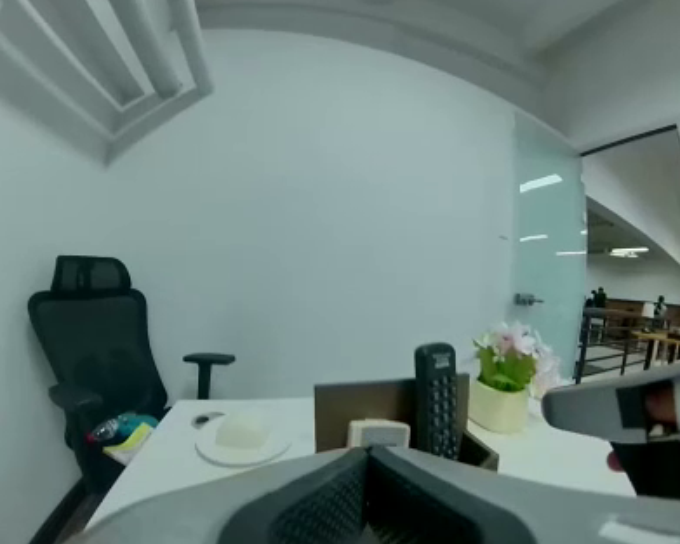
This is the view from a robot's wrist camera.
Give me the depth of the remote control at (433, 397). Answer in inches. 7.4
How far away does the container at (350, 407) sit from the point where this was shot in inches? 7.9
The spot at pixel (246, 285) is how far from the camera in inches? 47.9
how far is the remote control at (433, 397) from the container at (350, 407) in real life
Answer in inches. 2.8
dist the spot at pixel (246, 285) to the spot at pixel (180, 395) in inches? 25.3
